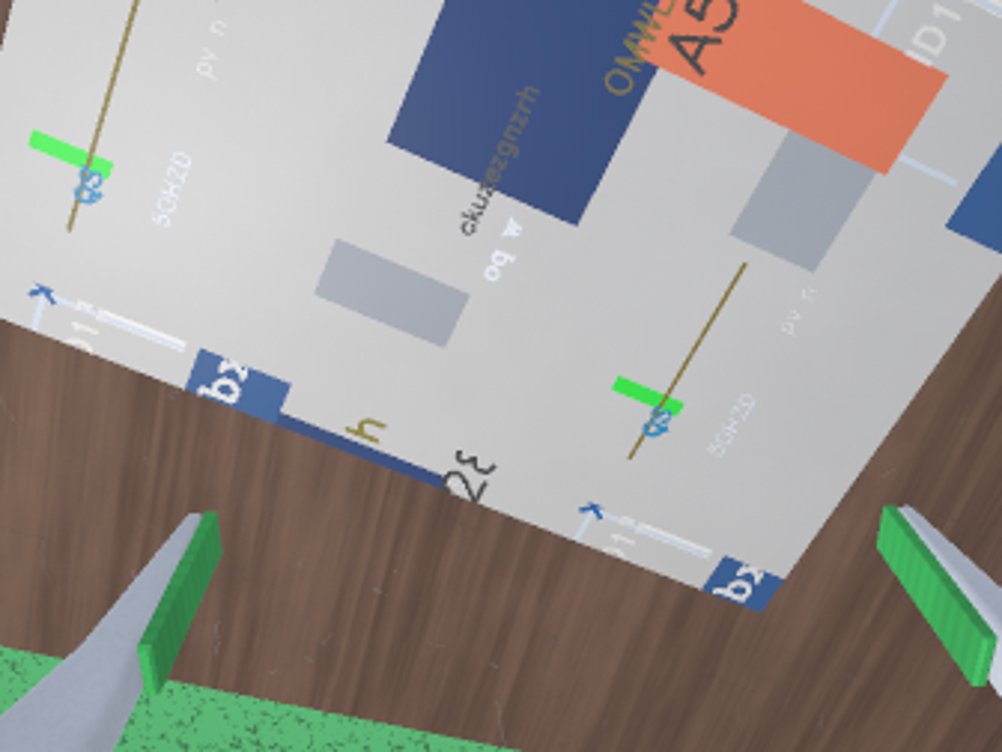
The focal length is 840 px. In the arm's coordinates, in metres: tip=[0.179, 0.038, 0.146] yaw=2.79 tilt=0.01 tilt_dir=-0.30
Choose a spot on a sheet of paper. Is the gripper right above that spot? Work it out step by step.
Sheet of paper: pixel (487, 108)
Going straight down, the gripper lands at: (519, 247)
Error right in the image ~ -0.009 m
Error up in the image ~ 0.042 m
Image right, in the arm's axes = (cos(yaw), sin(yaw)) = (cos(2.79), sin(2.79)) = (-0.939, 0.344)
Image up, in the arm's axes = (-sin(yaw), cos(yaw)) = (-0.344, -0.939)
Move = error right * image right + error up * image up = -0.009 * (-0.939, 0.344) + 0.042 * (-0.344, -0.939) = (-0.006, -0.043) m
Target = tip + move = (0.179, 0.038) + (-0.006, -0.043) = (0.173, -0.005) m
Distance to move = sqrt((-0.006)**2 + (-0.043)**2) = 0.043 m
Lined up (within 0.02 m)? 0.043 >= 0.02, so no
